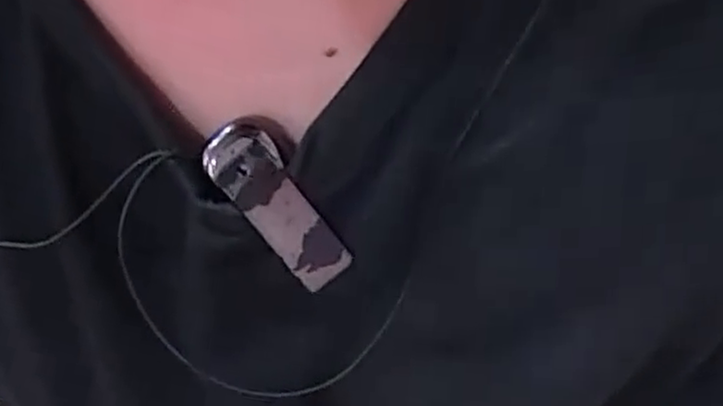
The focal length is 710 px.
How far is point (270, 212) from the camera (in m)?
0.20
